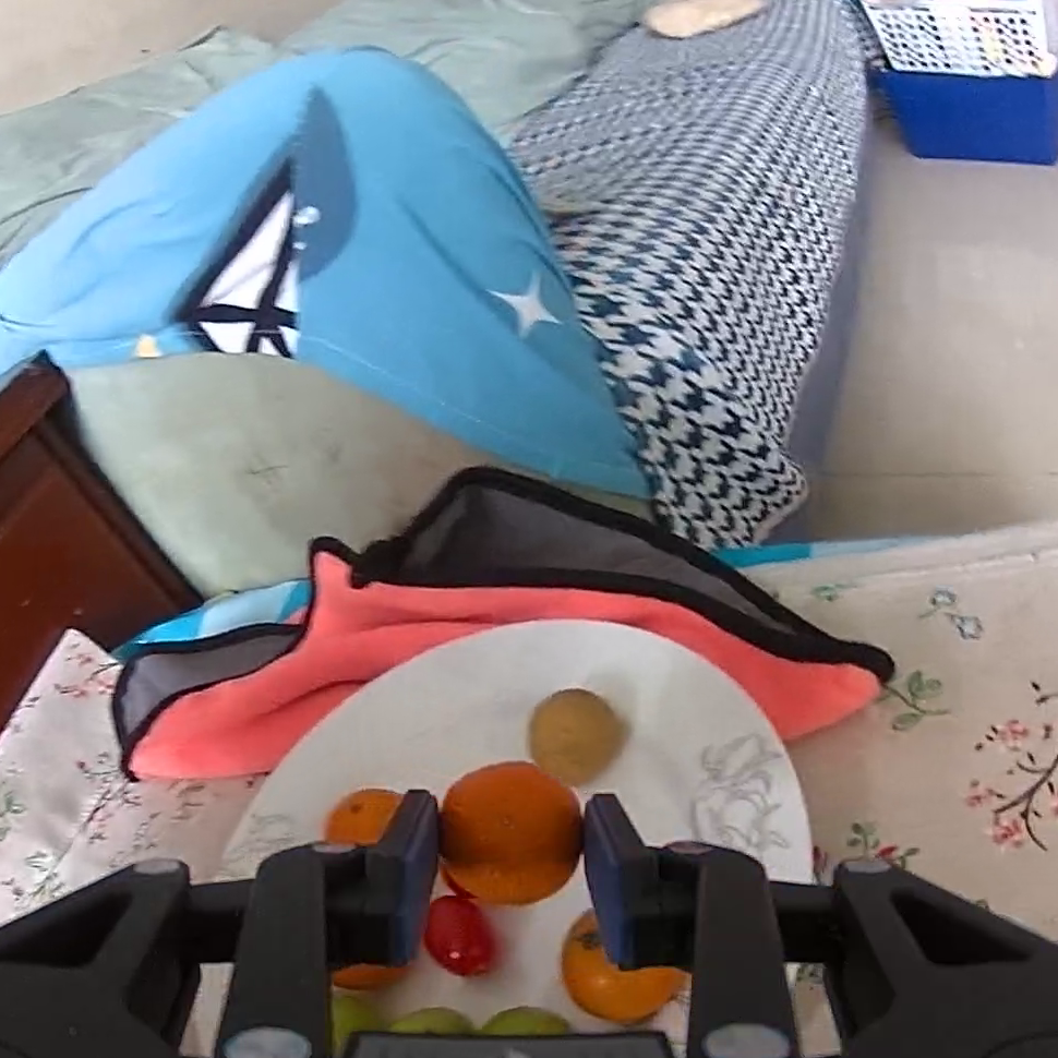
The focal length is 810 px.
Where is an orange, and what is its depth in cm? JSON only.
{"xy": [507, 824], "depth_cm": 13.6}
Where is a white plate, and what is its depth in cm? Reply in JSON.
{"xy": [701, 770], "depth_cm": 22.7}
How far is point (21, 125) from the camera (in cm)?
61.6
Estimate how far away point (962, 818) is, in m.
0.194
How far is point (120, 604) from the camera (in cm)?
47.0
